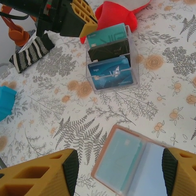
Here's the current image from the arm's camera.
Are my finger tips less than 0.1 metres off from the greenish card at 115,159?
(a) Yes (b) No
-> b
